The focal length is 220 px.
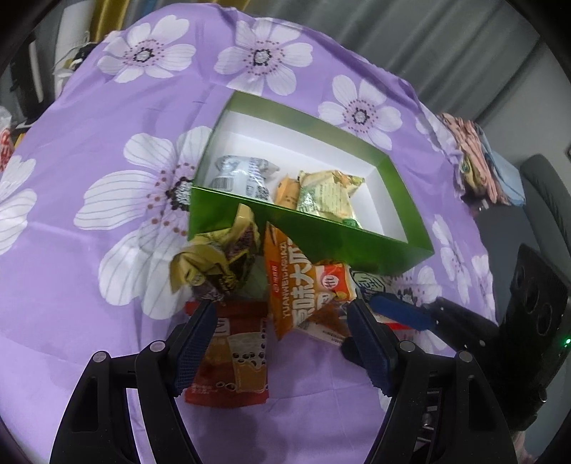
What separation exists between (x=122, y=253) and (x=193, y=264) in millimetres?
82

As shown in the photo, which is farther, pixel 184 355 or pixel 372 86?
pixel 372 86

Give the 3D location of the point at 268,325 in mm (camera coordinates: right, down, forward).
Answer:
(-12, 66, 171)

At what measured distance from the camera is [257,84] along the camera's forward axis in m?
0.416

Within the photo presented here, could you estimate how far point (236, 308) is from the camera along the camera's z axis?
15.4 centimetres

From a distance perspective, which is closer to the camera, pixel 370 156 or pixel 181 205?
pixel 181 205

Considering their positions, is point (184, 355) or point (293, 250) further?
point (293, 250)

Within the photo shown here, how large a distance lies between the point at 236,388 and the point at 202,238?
0.358 ft

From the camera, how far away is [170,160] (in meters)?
0.214

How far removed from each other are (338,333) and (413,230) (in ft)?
0.589

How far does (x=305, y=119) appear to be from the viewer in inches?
10.85

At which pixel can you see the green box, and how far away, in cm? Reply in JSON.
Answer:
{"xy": [321, 232], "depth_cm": 17.6}

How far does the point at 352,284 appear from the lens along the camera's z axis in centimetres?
14.4

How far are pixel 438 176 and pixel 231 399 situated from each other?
0.745 m

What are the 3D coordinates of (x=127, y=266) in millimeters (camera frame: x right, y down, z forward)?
(-126, 18, 146)

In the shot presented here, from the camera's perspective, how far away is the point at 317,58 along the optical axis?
15.15 inches

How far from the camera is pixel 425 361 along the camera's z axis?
0.060 metres

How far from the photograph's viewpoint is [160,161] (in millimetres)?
207
